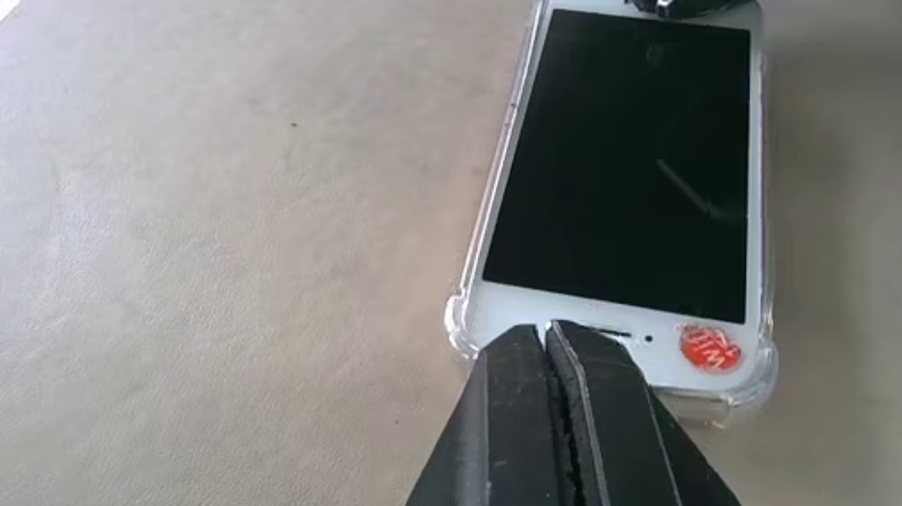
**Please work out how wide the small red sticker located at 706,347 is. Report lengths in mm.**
approximately 12 mm

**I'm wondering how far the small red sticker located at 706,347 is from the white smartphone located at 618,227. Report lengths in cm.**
approximately 3.3 cm

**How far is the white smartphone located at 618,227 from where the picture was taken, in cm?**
approximately 15.1 cm

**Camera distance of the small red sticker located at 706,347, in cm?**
approximately 13.5 cm

